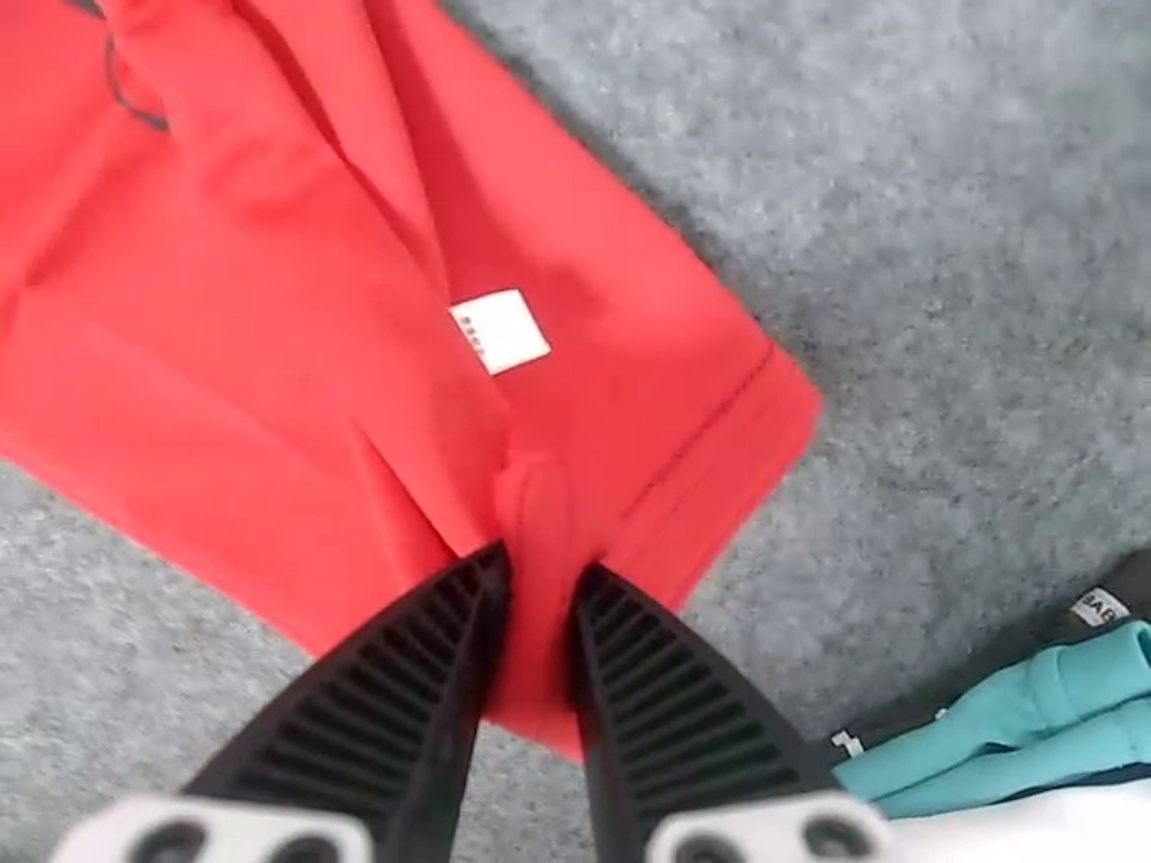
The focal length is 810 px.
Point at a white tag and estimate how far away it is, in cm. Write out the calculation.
Location: (499, 329)
Opposite edges: (482, 296), (520, 364)
Size in the image = sqrt((520 - 482)**2 + (364 - 296)**2) = 78 px
True size ~ 1.7 cm
Distance from the camera = focal length * true size / size in the image = 810 * 1.7 / 78 = 17.7 cm
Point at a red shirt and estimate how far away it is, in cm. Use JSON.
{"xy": [270, 360], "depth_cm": 18.3}
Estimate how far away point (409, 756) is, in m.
0.088
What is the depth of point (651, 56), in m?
0.176
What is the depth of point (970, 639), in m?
0.232
